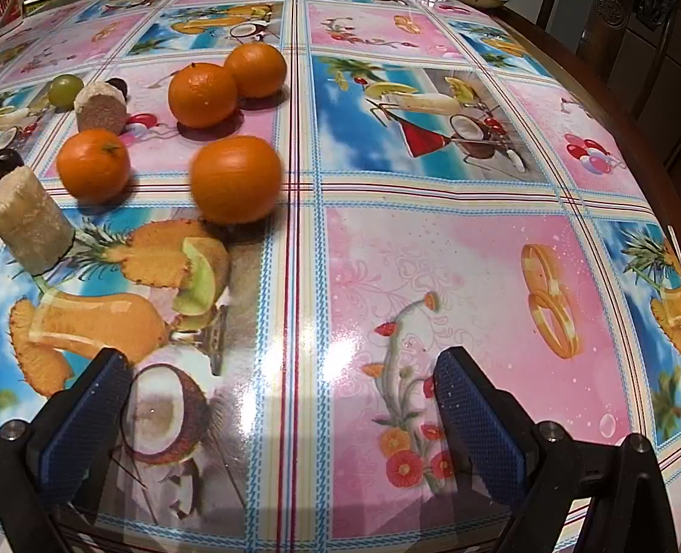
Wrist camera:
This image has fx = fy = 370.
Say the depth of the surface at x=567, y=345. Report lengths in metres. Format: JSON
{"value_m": 0.129}
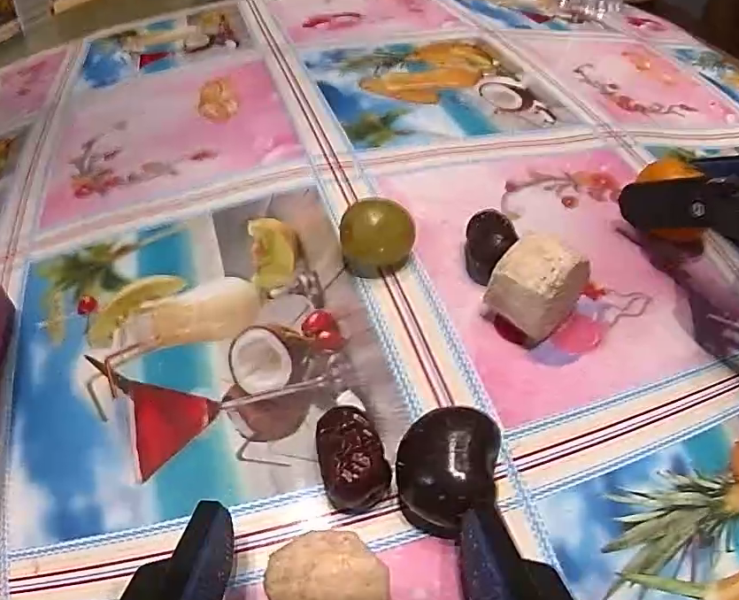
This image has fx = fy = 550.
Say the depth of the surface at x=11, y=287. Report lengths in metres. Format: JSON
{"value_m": 0.188}
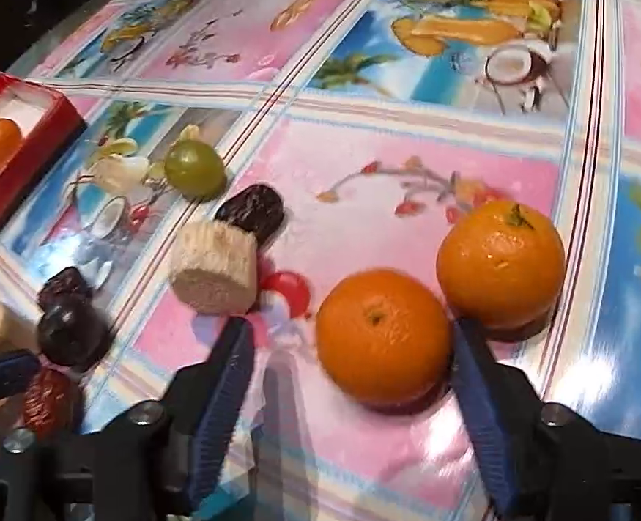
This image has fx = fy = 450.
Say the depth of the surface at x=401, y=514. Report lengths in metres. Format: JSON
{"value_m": 0.106}
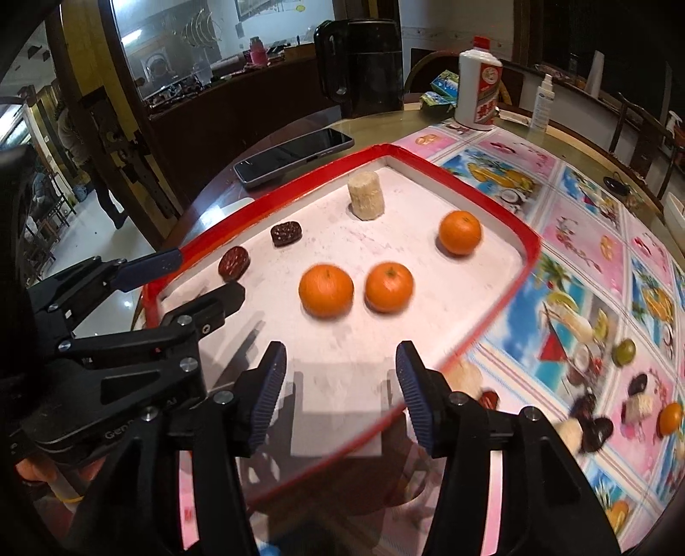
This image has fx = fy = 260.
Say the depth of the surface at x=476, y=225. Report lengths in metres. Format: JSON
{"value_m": 0.183}
